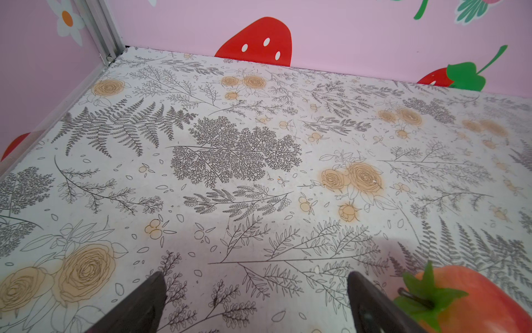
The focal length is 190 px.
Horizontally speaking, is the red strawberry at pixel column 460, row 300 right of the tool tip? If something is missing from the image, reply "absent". yes
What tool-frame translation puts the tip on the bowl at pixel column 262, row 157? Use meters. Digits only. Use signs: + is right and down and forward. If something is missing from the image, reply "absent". absent
